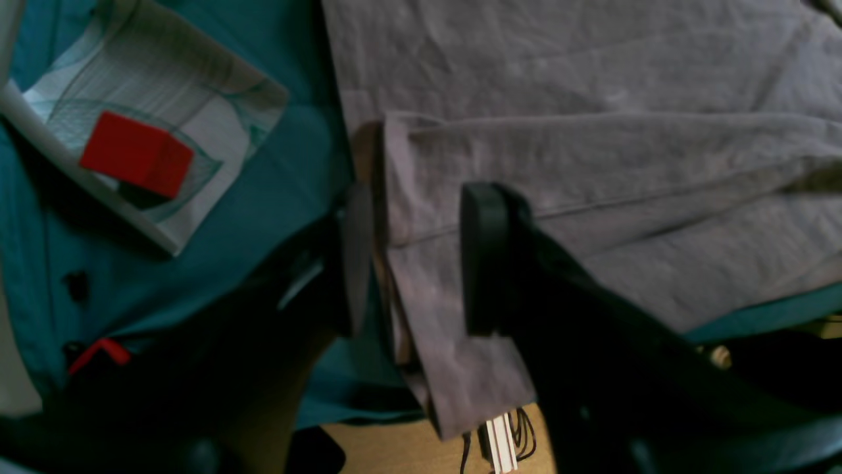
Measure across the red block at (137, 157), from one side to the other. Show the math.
Actual span ≈ 3.0 cm
Opposite edges: (128, 183), (149, 125)
Span in pixels = √((149 − 128)² + (183 − 125)²) = 62 px
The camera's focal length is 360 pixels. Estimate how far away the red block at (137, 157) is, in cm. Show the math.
Depth = focal length × actual span / span in pixels = 360 × 3.0 / 62 = 17.4 cm
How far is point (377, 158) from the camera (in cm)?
21.0
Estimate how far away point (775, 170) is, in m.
0.237
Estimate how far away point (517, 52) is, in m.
0.225
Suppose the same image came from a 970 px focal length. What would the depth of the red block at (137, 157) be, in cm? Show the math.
Depth = focal length × actual span / span in pixels = 970 × 3.0 / 62 = 46.9 cm
